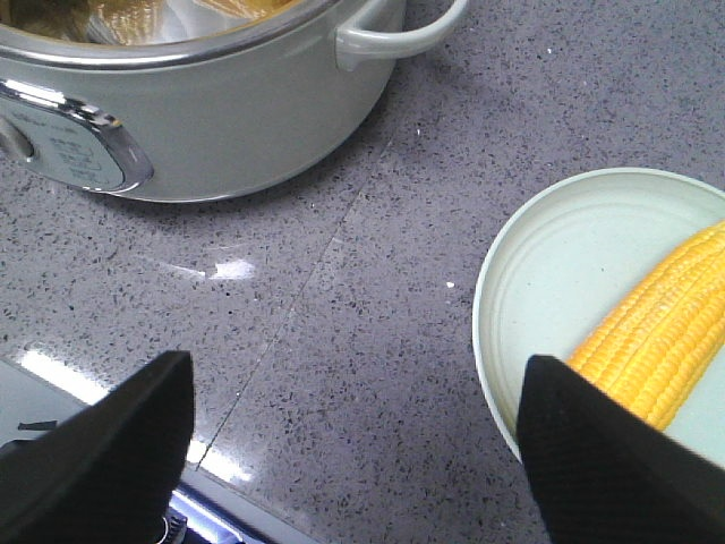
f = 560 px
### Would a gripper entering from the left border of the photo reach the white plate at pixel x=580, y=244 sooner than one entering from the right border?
no

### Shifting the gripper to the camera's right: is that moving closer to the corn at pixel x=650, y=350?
yes

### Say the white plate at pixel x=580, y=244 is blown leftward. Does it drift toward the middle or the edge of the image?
the middle

